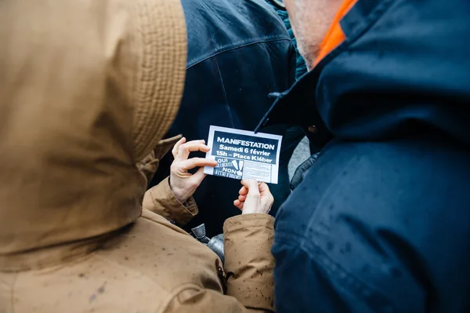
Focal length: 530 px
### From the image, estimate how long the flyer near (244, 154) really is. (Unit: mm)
146 mm

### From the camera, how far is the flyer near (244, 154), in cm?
107.6 cm

